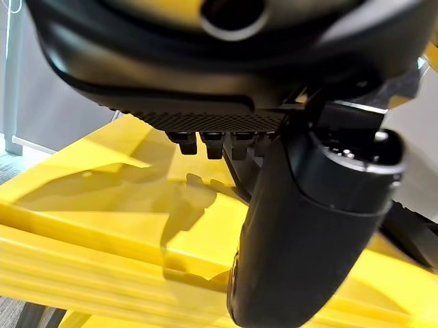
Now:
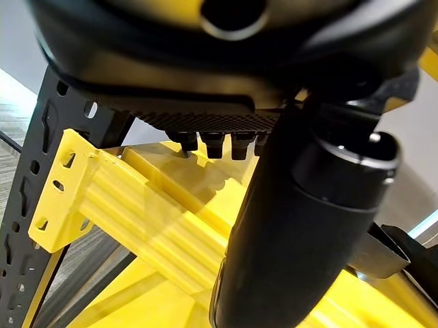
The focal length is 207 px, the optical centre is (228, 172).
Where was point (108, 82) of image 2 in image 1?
on the gripper
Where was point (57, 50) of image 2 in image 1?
on the gripper
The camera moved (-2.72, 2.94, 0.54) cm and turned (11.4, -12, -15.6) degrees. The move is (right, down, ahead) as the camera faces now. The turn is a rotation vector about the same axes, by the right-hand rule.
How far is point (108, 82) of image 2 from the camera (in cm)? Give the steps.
Match in image 1: it moves with the camera, so can't triangulate
Depth by eye ≈ 5.7 cm
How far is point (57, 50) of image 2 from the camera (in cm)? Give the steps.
Match in image 1: it moves with the camera, so can't triangulate
Depth by eye ≈ 5.0 cm
